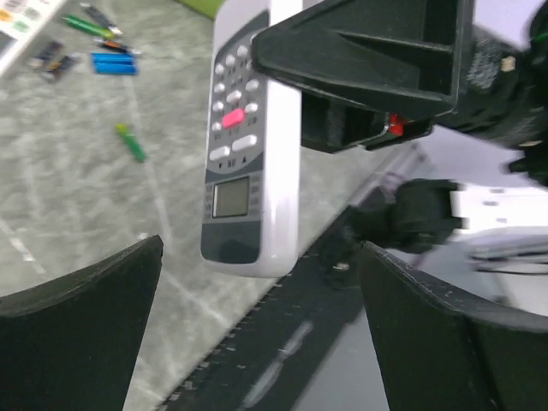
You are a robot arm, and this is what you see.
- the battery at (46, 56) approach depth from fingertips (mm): 226
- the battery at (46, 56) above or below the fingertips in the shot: above
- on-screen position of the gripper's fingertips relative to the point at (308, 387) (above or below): above
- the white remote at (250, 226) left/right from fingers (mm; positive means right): -2
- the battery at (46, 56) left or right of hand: left
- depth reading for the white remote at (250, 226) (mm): 124
